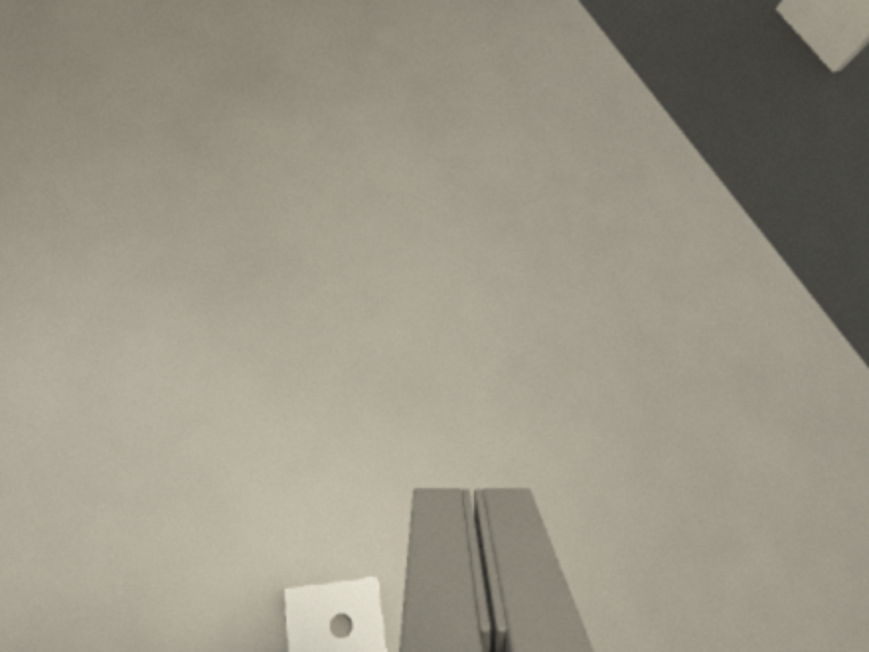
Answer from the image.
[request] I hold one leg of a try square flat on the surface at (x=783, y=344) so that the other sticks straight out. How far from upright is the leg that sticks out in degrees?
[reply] 0 degrees
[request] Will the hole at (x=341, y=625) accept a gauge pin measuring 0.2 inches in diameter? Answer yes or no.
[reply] Yes
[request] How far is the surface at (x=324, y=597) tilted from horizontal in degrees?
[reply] 0 degrees
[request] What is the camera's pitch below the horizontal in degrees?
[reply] 61 degrees
